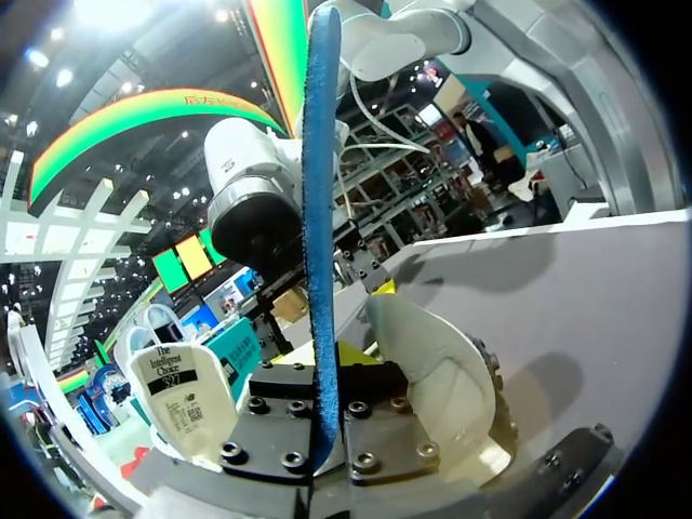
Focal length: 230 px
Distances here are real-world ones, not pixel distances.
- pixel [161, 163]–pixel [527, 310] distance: 589.4cm
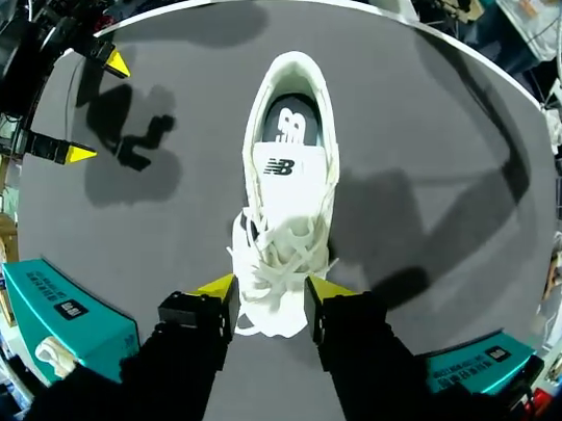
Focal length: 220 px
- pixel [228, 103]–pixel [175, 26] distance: 25.0cm
